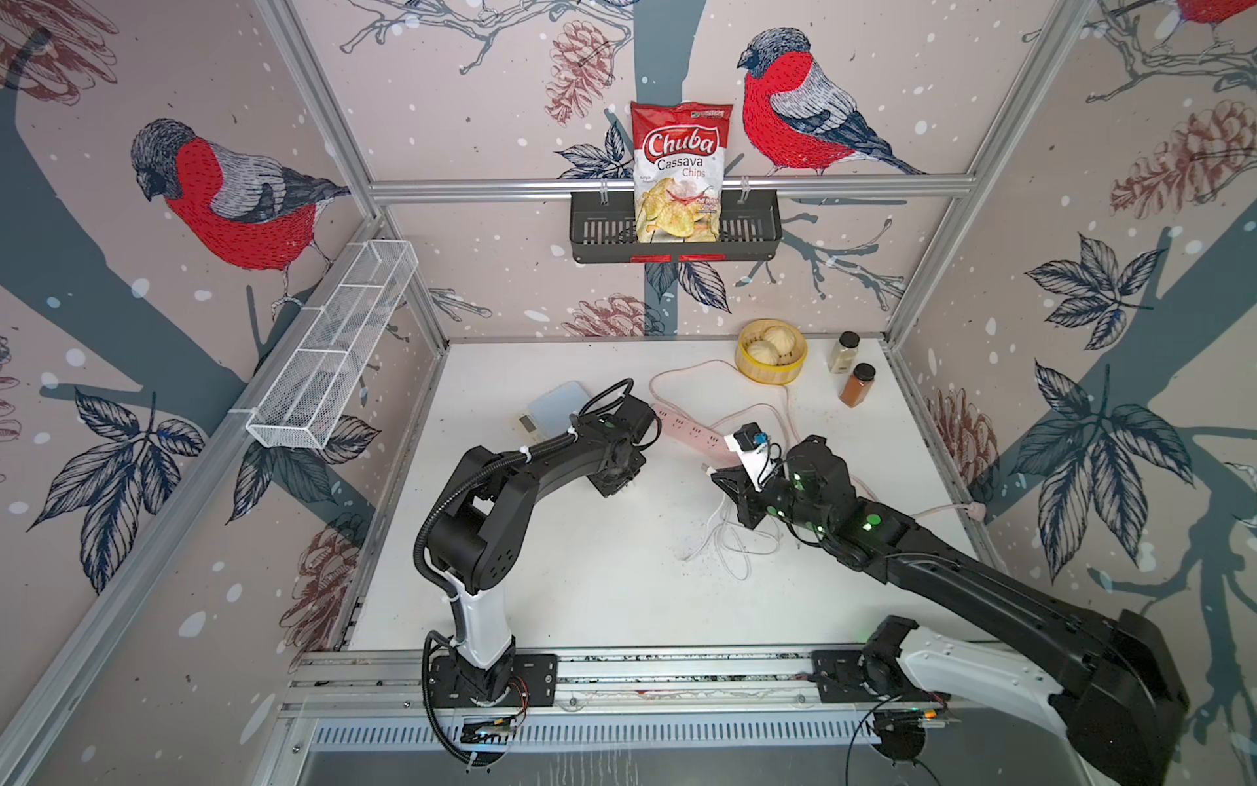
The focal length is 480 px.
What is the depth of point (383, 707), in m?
0.74
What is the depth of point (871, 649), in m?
0.67
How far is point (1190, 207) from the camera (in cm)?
59.3
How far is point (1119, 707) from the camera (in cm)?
38.3
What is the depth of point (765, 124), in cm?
89.7
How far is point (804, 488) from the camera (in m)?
0.60
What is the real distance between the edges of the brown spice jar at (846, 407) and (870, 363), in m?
0.11
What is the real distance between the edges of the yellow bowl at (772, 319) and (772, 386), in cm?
17.8
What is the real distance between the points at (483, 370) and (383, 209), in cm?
41.7
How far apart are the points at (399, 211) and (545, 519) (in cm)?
70.9
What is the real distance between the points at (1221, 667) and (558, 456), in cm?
85.1
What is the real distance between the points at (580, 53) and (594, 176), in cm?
21.6
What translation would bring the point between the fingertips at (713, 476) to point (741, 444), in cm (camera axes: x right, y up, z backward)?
2.5, 6.7, 10.3
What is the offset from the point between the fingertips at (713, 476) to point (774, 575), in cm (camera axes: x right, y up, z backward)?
12.4, -19.7, -8.6
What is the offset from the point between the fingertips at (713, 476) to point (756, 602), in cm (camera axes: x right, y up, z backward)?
8.5, -23.3, -6.0
